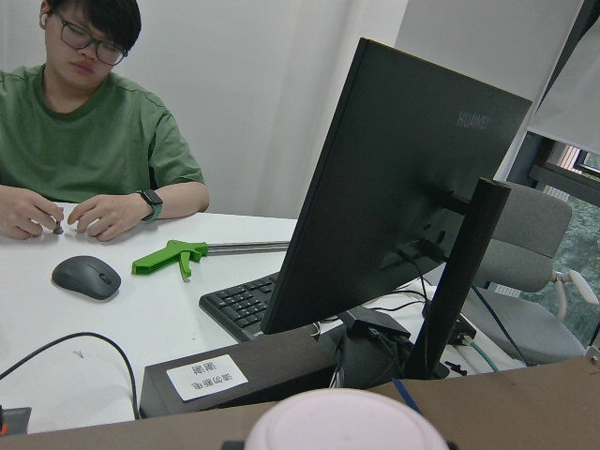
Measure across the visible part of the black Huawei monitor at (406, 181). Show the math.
Real size ≈ 31.2 cm
Edges: (363, 303), (446, 69)
Size in the image = √((446 − 363)² + (303 − 69)²) = 248 px
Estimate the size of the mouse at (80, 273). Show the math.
Real size ≈ 9.8 cm
Edges: (57, 265), (119, 286)
Size in the image = √((119 − 57)² + (286 − 265)²) = 65 px
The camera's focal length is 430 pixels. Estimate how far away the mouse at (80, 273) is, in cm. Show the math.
Depth = focal length × real size ÷ size in the image = 430 × 9.8 ÷ 65 = 64.8 cm
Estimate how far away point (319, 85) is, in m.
2.011
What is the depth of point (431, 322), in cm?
61.1
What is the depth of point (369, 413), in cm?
14.8
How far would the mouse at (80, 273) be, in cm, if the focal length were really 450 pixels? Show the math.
Depth = focal length × real size ÷ size in the image = 450 × 9.8 ÷ 65 = 67.8 cm
